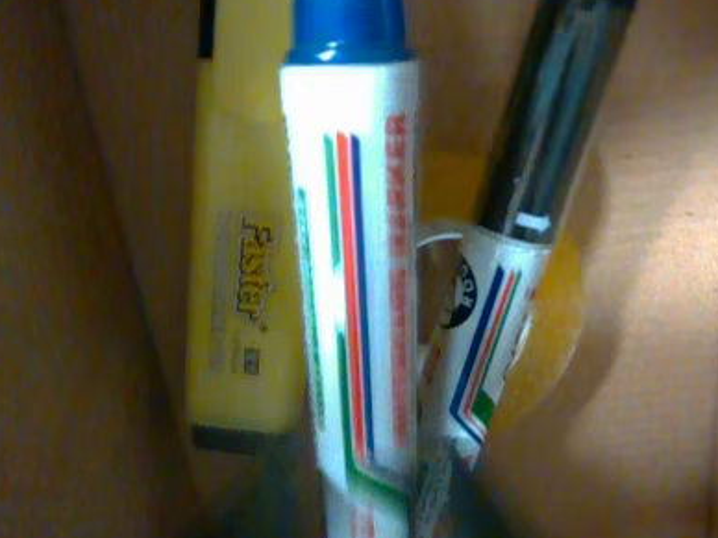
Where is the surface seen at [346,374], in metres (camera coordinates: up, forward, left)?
(-0.012, 0.071, 0.001)

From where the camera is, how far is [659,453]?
0.150 metres

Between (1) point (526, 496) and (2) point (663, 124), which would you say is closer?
(2) point (663, 124)

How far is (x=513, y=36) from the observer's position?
11.4 centimetres

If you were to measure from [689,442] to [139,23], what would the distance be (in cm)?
15.8

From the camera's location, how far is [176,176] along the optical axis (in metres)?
0.125

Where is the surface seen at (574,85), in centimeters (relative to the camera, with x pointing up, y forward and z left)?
(2.3, 7.5, -2.7)

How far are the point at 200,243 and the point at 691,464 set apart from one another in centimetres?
13.1

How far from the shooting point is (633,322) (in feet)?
0.450

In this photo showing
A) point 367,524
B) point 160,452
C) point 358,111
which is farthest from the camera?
point 160,452

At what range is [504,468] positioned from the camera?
152 mm

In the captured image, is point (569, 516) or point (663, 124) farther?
point (569, 516)

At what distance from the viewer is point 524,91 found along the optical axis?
0.077m

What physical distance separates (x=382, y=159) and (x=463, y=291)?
3.0 centimetres

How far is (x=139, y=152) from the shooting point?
124 millimetres

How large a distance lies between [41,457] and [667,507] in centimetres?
14.7

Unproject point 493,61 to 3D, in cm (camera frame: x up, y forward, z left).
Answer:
(4.1, 11.6, -2.6)

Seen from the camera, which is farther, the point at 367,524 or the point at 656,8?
the point at 656,8

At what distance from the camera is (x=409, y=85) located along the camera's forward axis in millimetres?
62

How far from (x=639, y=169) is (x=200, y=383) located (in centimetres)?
10.3

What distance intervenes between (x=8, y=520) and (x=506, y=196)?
0.086 m

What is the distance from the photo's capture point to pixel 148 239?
0.131 m

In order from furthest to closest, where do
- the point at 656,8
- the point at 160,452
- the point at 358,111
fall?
the point at 160,452, the point at 656,8, the point at 358,111
